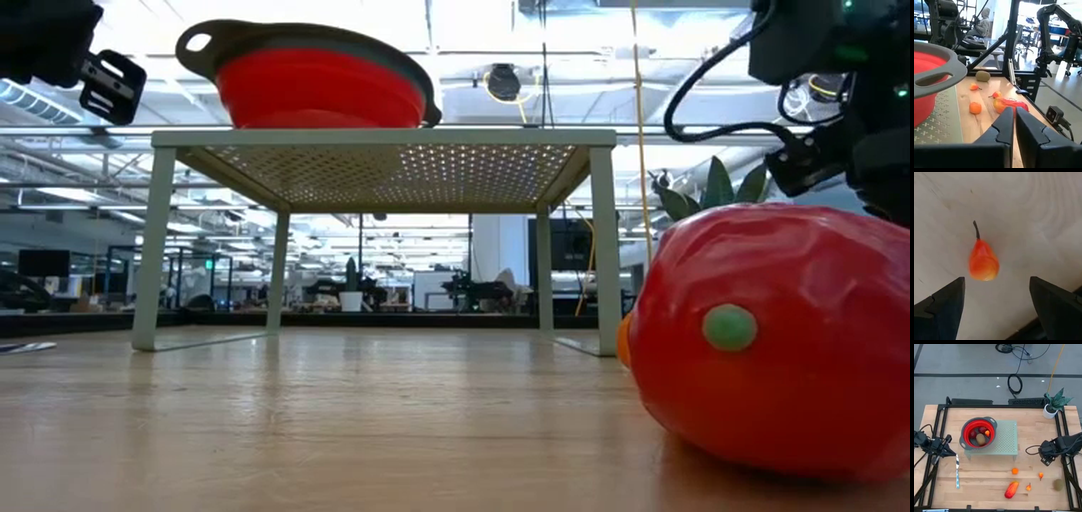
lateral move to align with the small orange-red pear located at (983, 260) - 9 millimetres to the left
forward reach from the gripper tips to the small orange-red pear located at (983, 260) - 25 millimetres
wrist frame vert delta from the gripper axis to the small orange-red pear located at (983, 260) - 7 millimetres up
